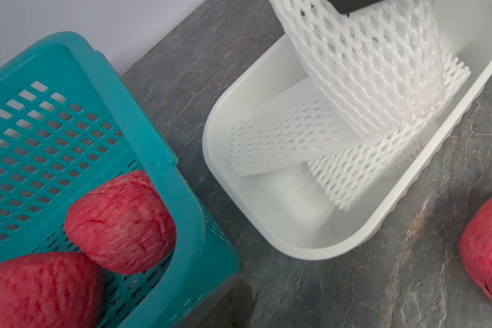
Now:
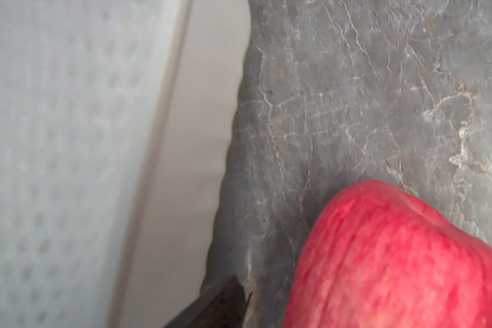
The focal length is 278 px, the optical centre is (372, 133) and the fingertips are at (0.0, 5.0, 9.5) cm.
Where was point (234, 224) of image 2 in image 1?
[425, 180]
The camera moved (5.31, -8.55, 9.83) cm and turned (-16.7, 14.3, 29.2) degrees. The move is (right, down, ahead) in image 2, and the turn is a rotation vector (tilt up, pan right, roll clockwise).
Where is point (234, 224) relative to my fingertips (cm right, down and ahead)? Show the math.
Same point in image 1: (425, 180)
Lens distortion: small
Without the rotation = (425, 180) rotated by (16.7, -14.3, -29.2) degrees = (353, 87)
Shift in y = 87 - 224 = -137 px
Pixels from centre = 87 - 133 = -46 px
Depth = (focal length × move down - pixels from centre × move ahead) / shift = (278 × (-8.55) - (-46) × 9.83) / (-137) = (-2376.9 - (-452.18)) / (-137) = -1924.72 / (-137) = 14.0 cm
Right of the camera ≈ -7.0 cm
Down from the camera ≈ 4.3 cm
From the fingertips = (right, down, depth) - fingertips = (-7.0, 4.3, 14.0) - (0.0, 5.0, 9.5) = (-7.0, -0.7, 4.5) cm
Is that point where the fingertips would close? no
